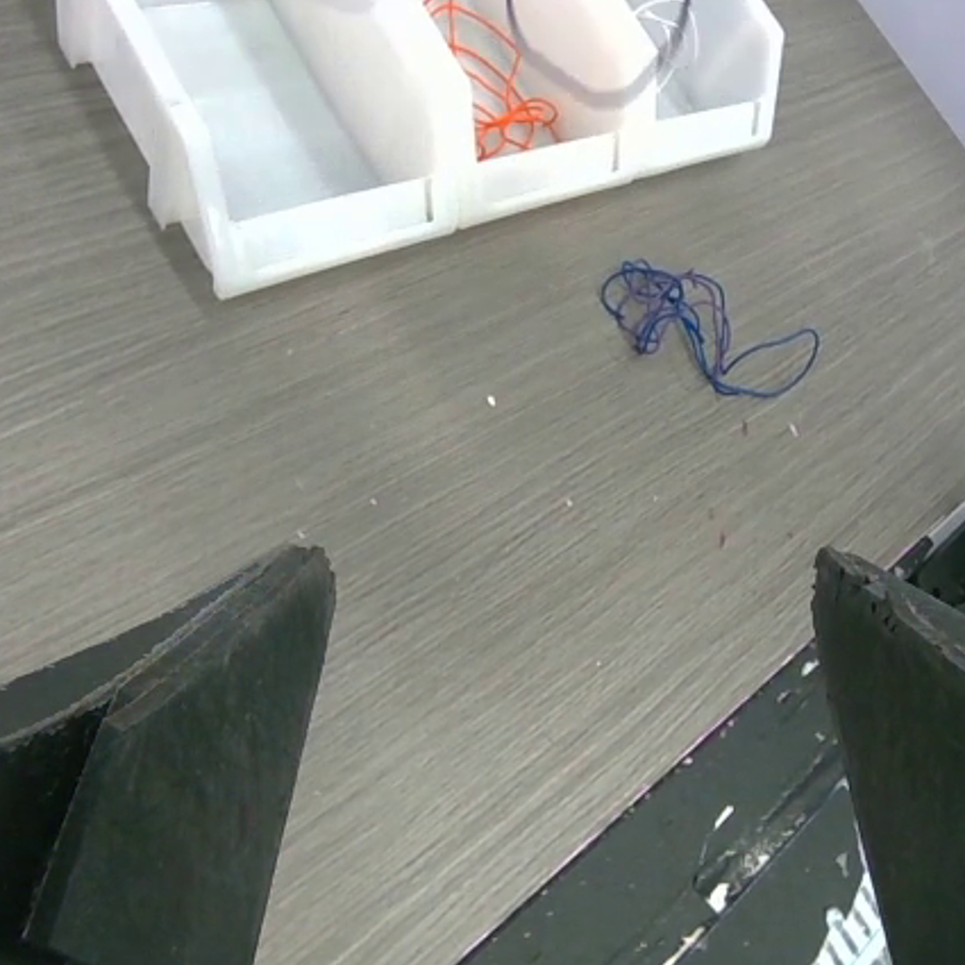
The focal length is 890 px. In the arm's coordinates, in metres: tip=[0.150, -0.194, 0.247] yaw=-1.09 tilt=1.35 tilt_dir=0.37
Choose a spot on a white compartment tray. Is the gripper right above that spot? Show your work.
White compartment tray: pixel (273, 57)
Going straight down, the gripper lands at: (314, 752)
Offset right in the image ≈ -0.064 m
Offset up in the image ≈ 0.332 m
Image right, in the arm's axes = (cos(yaw), sin(yaw)) = (cos(-1.09), sin(-1.09)) = (0.462, -0.887)
Image up, in the arm's axes = (-sin(yaw), cos(yaw)) = (0.887, 0.462)
Move = offset right · image right + offset up · image up = -0.064 · (0.462, -0.887) + 0.332 · (0.887, 0.462) = (0.265, 0.210) m
Target = tip + move = (0.150, -0.194) + (0.265, 0.210) = (0.415, 0.016) m
Length of the move = √(0.265² + 0.210²) = 0.338 m
Lined up (within 0.02 m)? 0.338 ≥ 0.02, so no
